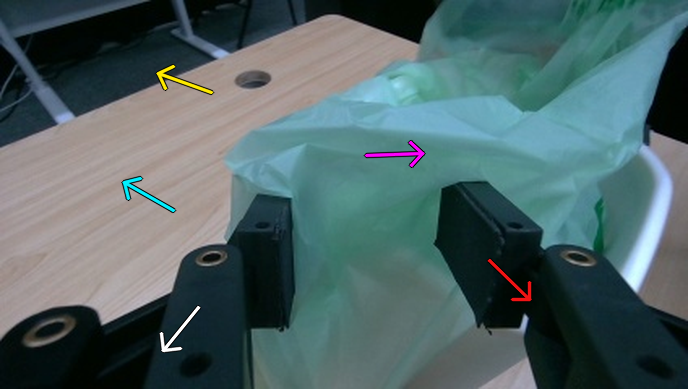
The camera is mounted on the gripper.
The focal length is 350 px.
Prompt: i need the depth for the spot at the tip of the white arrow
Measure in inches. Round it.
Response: 2 in.

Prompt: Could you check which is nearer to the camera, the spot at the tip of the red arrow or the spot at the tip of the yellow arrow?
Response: The spot at the tip of the red arrow.

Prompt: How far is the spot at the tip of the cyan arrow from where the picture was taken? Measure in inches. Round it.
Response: 14 in.

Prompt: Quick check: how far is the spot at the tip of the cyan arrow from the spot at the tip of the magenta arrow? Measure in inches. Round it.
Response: 14 in.

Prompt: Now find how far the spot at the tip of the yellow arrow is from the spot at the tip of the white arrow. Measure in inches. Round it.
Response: 79 in.

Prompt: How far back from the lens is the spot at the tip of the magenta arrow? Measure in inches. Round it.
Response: 4 in.

